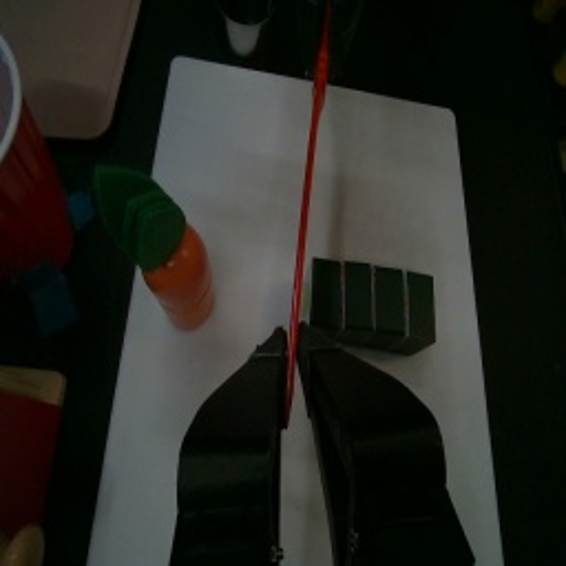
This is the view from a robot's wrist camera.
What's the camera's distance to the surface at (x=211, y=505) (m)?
roughly 0.069 m
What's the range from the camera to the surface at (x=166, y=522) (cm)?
roughly 22.5 cm
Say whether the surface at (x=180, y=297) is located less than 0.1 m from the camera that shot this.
no
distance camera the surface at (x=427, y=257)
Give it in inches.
roughly 12.0 in
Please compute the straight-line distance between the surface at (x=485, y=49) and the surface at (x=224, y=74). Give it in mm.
roughly 292 mm
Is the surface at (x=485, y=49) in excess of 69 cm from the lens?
no
